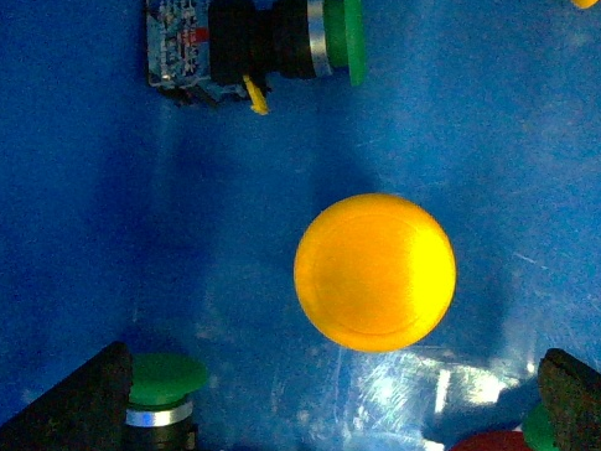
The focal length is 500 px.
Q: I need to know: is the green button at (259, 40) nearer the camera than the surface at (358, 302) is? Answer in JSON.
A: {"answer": false}
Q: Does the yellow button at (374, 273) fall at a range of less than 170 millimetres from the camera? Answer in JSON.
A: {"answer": true}
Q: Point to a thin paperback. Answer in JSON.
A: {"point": null}
